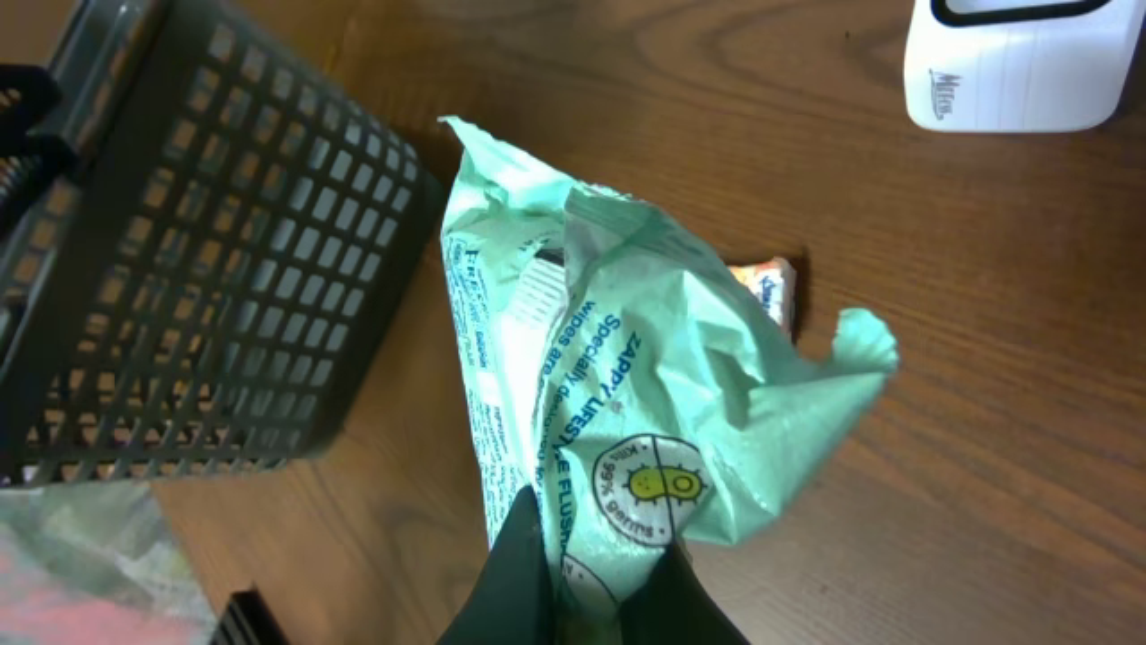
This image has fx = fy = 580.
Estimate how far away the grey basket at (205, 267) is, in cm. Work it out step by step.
Real size ≈ 35.8 cm
Opposite edges: (96, 480), (295, 57)
Apparent size = √((295 − 96)² + (480 − 57)²) = 467 px
Depth = focal length × real size ÷ apparent size = 580 × 35.8 ÷ 467 = 44.5 cm
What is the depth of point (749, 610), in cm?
32.4
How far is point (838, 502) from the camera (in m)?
0.312
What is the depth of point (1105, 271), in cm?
27.2
